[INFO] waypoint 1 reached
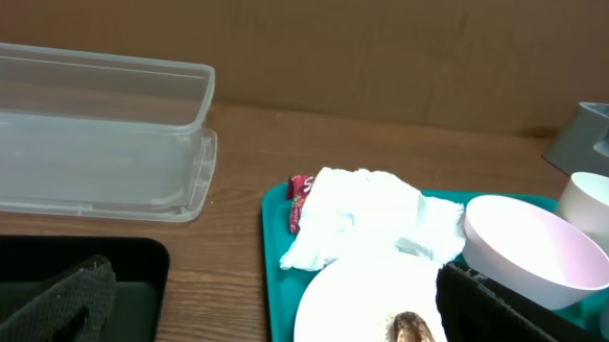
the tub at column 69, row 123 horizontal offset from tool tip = Left 6.7 inches
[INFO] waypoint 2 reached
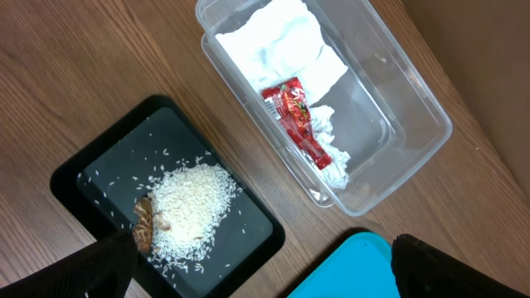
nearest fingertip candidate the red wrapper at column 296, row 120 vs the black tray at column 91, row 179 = The red wrapper
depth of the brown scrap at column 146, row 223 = 14.2 inches
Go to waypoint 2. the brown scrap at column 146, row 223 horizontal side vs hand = Left
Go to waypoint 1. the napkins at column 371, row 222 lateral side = Right
